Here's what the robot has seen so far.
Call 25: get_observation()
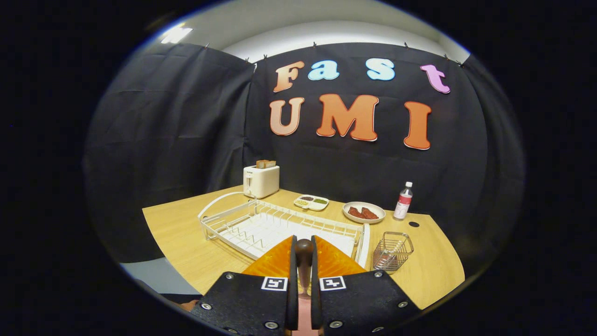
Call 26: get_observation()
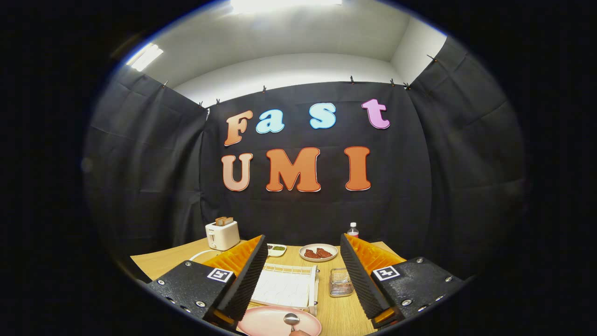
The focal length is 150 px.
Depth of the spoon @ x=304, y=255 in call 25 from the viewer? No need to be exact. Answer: ~11 centimeters
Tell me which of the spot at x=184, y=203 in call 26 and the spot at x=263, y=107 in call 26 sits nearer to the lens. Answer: the spot at x=184, y=203 in call 26
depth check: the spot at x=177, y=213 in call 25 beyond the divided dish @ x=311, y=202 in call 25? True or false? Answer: false
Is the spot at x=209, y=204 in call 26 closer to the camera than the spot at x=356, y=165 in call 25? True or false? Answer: false
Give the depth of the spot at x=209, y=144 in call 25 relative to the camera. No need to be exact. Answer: ~87 centimeters
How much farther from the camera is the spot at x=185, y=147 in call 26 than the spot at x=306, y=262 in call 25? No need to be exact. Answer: 81 centimeters
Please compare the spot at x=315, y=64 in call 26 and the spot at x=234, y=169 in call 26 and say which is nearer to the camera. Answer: the spot at x=234, y=169 in call 26
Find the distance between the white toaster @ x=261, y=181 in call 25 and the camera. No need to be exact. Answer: ~66 centimeters
